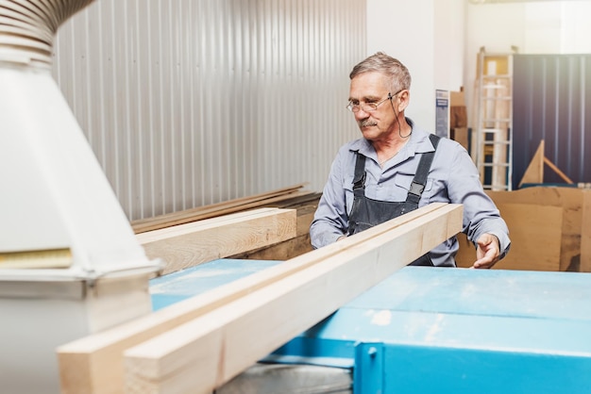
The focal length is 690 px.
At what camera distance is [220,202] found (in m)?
4.64

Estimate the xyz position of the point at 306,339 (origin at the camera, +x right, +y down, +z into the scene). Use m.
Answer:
(0.02, 0.28, 1.37)

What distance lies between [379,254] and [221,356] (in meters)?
0.82

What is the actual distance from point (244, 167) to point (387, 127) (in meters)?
1.87

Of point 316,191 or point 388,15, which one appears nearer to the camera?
point 388,15

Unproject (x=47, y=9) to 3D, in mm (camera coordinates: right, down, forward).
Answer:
(-421, -319, 1175)

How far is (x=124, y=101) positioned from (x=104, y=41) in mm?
339

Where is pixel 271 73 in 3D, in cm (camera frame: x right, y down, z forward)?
(-19, -98, 545)

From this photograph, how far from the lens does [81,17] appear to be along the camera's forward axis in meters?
3.38

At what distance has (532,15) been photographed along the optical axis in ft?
41.1

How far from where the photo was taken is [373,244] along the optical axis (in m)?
1.76

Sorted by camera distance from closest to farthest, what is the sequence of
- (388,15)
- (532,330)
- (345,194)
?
1. (532,330)
2. (345,194)
3. (388,15)

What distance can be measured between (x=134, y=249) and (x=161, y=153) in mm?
2947

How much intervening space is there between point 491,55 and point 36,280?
1227 centimetres

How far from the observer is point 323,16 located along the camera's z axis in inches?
257

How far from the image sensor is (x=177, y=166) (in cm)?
418

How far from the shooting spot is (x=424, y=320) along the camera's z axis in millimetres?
1447

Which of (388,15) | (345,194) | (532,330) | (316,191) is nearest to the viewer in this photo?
(532,330)

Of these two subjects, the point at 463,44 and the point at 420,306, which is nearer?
the point at 420,306

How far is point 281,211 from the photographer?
104 inches

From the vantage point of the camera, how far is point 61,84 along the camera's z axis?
3266 millimetres

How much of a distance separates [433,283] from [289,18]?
4297 mm
